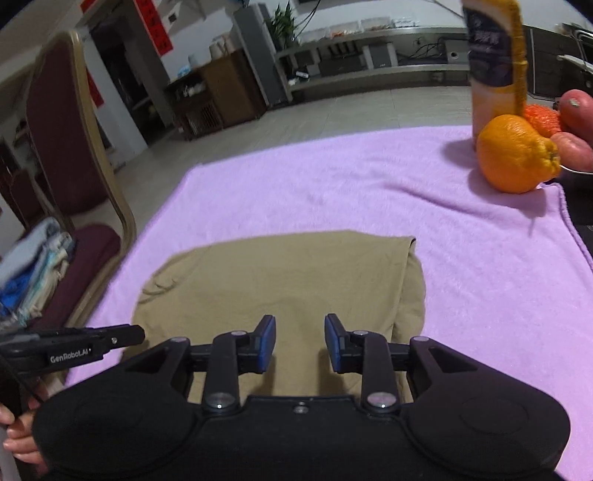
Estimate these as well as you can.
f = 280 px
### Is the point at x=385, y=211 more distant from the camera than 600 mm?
nope

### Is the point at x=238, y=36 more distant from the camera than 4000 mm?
nope

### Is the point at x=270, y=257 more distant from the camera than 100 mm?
yep

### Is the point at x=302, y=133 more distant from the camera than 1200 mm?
yep

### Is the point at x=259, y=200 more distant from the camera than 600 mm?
nope

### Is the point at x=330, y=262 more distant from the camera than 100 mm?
yep

